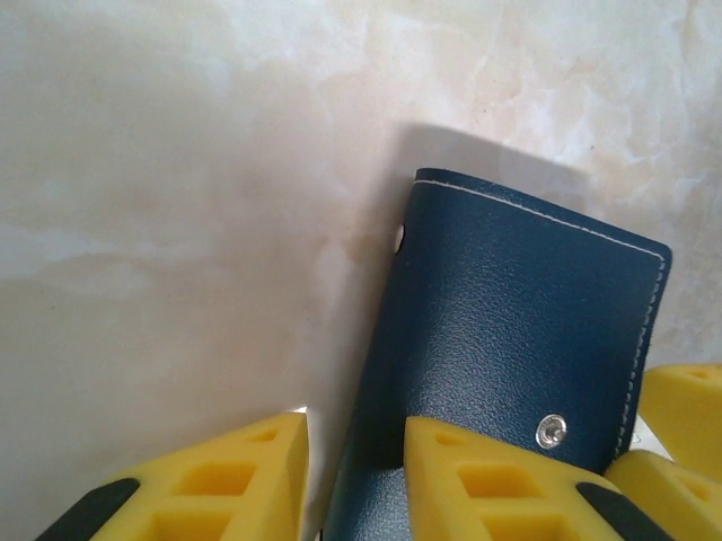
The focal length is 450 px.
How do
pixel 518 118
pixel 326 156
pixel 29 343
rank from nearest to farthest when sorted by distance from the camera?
pixel 29 343
pixel 326 156
pixel 518 118

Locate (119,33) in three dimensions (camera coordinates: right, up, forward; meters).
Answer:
(-0.036, 0.037, 0.068)

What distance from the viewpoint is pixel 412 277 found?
0.302ft

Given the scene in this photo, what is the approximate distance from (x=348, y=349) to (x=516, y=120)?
2.93 inches

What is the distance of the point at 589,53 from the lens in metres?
0.127

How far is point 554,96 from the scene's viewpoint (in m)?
0.123

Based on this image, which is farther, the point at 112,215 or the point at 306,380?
the point at 306,380

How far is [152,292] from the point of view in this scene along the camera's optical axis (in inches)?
3.07

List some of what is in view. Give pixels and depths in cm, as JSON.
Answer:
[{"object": "card holder", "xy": [508, 317], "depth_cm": 9.8}]

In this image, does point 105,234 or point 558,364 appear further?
point 558,364

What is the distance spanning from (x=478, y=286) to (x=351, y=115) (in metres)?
0.045

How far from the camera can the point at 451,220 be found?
91 millimetres

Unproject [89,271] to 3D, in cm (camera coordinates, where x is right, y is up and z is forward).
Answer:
(-4.3, 0.1, 7.2)

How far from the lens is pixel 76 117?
0.221ft

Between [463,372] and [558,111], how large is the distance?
0.266 ft

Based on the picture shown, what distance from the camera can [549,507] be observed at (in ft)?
0.190

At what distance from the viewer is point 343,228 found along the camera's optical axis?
3.77 inches

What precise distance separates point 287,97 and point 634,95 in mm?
122
